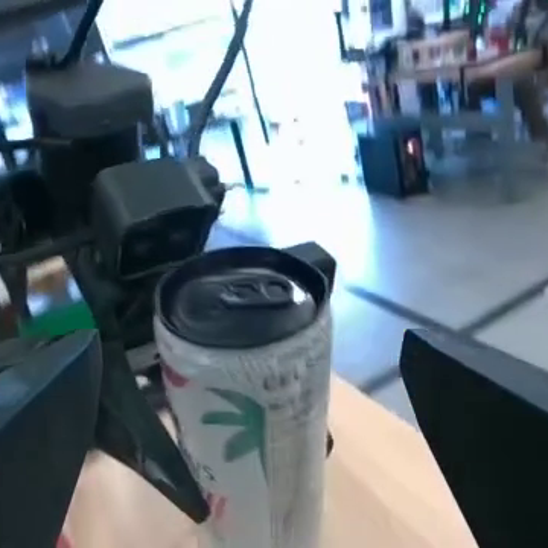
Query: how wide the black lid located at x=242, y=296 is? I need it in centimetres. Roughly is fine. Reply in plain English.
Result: Width-wise, the black lid located at x=242, y=296 comes in at 5 cm.
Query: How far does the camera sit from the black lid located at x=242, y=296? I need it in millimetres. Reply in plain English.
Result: The camera is separated from the black lid located at x=242, y=296 by 157 mm.
